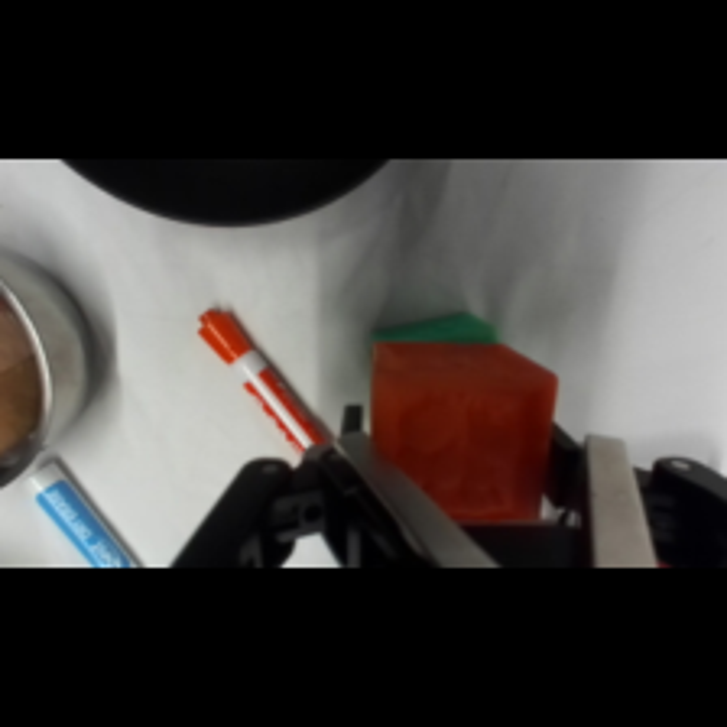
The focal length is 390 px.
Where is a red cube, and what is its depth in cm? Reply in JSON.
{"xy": [462, 430], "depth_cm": 11.2}
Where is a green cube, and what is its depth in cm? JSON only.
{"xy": [436, 329], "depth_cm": 19.0}
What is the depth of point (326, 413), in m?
0.22
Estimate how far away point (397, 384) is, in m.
0.11
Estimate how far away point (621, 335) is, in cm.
21.0
